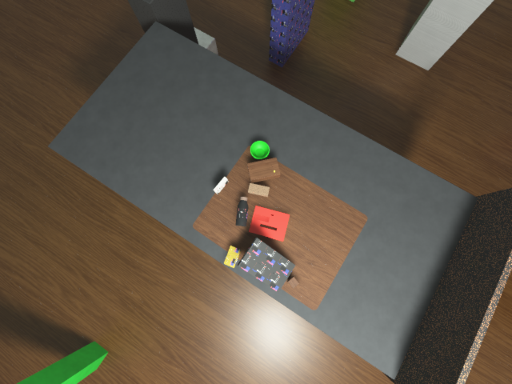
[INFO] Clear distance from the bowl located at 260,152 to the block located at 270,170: 1.2 cm
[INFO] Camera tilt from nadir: 13°
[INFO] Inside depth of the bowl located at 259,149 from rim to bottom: 3.0 cm
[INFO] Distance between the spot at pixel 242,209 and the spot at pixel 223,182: 13.3 cm
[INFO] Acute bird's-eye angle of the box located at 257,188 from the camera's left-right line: 13°
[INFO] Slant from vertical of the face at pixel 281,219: 90°
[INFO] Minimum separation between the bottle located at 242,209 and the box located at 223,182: 8.8 cm
